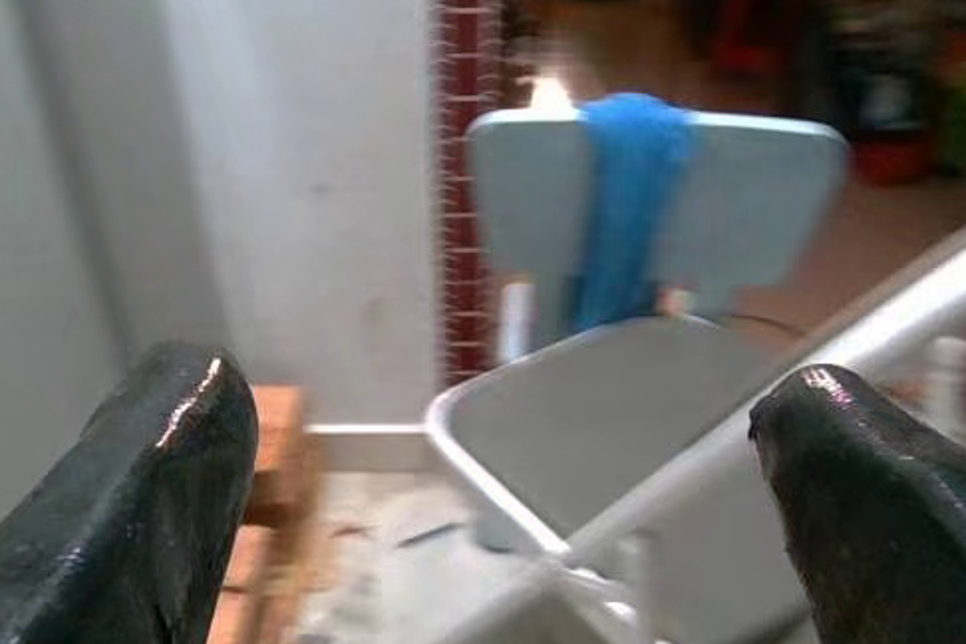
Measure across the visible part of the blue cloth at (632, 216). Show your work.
Physical span: about 23.7 cm
Edge pixels: (628, 317), (639, 95)
Span in the image = sqrt((639 - 628)^2 + (317 - 95)^2) = 222 px
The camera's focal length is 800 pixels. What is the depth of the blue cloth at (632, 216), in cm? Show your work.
Depth = focal length * physical span / span in the image = 800 * 23.7 / 222 = 85.4 cm
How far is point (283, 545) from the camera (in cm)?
109.7
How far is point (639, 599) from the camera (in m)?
0.527
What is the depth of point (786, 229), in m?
0.866
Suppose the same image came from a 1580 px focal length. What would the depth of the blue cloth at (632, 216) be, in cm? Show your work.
Depth = focal length * physical span / span in the image = 1580 * 23.7 / 222 = 168.7 cm
